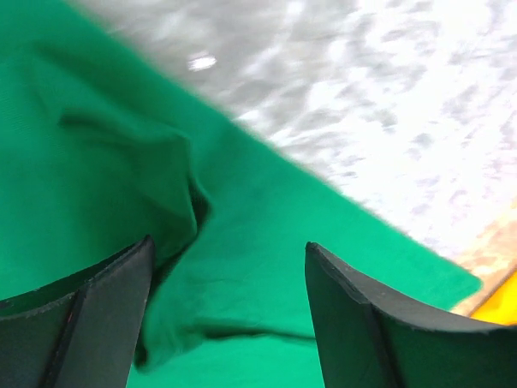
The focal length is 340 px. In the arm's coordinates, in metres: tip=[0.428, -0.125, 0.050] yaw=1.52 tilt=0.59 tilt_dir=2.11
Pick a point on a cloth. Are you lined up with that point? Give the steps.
Cloth: pixel (95, 154)
Spot straight below the gripper: (198, 209)
Gap right in the picture ≈ -0.042 m
Gap up in the picture ≈ 0.038 m
Picture right, in the arm's axes = (cos(yaw), sin(yaw)) = (cos(1.52), sin(1.52)) = (0.051, 0.999)
Picture up, in the arm's axes = (-sin(yaw), cos(yaw)) = (-0.999, 0.051)
Move = gap right × picture right + gap up × picture up = -0.042 × (0.051, 0.999) + 0.038 × (-0.999, 0.051) = (-0.040, -0.040) m
Goal = tip + move = (0.428, -0.125) + (-0.040, -0.040) = (0.388, -0.165) m
Length of the move = √((-0.040)² + (-0.040)²) = 0.057 m
Lined up (within 0.02 m)? 0.057 ≥ 0.02, so no
